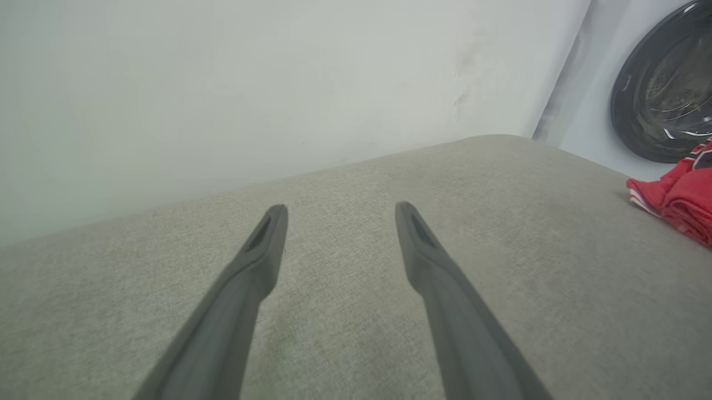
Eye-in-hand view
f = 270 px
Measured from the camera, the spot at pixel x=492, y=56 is 67.8 cm away.
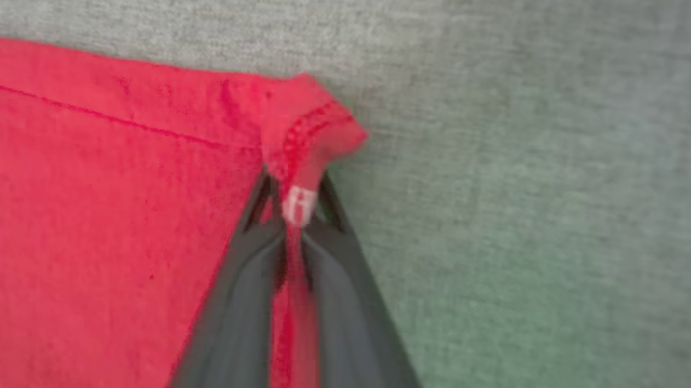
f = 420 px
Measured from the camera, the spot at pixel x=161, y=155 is 9.8 cm away.
